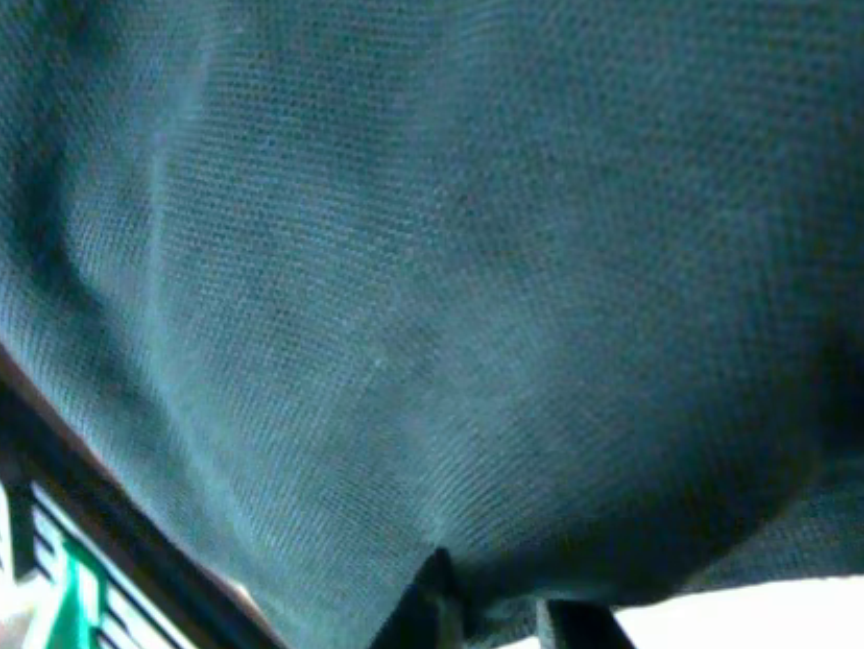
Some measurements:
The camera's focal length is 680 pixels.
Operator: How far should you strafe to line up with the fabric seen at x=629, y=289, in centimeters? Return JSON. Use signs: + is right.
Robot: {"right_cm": 1.4}
